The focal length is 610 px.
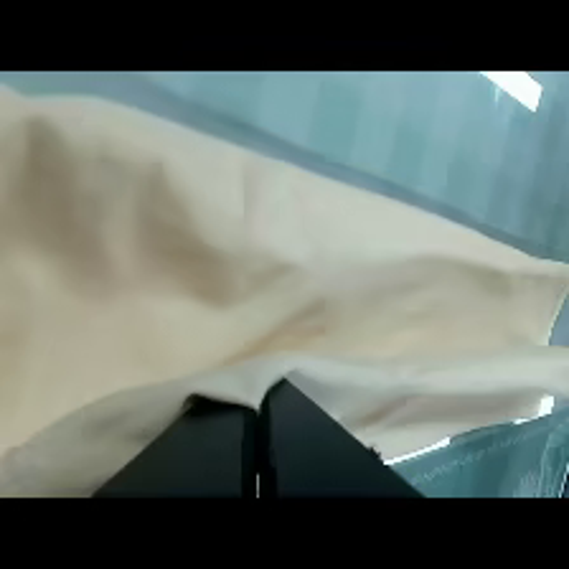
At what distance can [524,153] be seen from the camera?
49.6cm

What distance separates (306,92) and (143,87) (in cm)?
9.5

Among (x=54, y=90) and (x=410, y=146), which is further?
(x=410, y=146)

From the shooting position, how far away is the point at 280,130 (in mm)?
293

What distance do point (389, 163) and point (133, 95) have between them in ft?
0.592

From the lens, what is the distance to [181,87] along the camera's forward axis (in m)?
0.249

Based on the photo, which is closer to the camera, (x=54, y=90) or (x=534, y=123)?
(x=54, y=90)

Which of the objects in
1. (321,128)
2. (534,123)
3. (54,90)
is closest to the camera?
(54,90)

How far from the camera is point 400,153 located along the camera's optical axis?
36.9 centimetres

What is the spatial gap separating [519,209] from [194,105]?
35.3 cm

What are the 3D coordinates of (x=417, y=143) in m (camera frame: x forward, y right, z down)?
(0.381, 0.095, -0.094)

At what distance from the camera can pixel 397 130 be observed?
0.363 meters

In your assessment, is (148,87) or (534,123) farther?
(534,123)

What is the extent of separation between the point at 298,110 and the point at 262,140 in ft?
0.094

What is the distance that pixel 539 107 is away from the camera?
50.0 cm

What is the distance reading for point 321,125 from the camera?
31.3cm

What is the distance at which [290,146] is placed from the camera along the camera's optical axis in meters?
0.300

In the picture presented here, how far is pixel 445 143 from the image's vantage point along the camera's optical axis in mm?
405

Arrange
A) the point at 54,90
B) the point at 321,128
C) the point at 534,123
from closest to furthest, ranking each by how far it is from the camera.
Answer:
1. the point at 54,90
2. the point at 321,128
3. the point at 534,123

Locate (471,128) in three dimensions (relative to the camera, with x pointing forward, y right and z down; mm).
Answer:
(425, 143, -116)

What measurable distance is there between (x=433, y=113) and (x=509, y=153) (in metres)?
0.122

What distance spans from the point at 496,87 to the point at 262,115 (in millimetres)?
240

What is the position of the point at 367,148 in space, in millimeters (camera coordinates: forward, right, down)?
(345, 57, -82)
